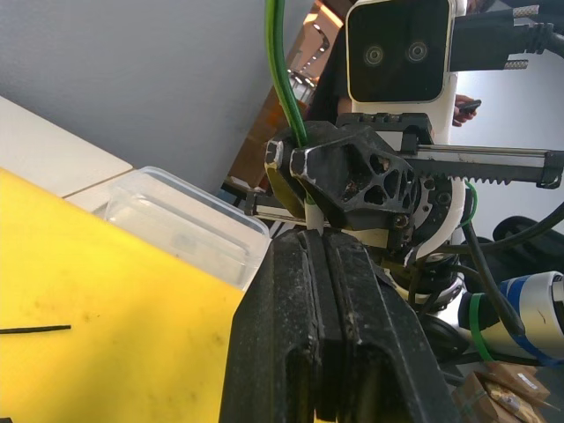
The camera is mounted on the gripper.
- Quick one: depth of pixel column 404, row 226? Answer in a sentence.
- As far as I can tell, pixel column 404, row 226 is 13.8 cm from the camera.
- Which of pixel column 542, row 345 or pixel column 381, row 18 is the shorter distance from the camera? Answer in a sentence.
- Pixel column 542, row 345 and pixel column 381, row 18 differ in depth, and the closer of them is pixel column 381, row 18.
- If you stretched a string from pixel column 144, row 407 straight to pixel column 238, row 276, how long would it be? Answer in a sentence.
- distance from pixel column 144, row 407 to pixel column 238, row 276 is roughly 22.5 cm
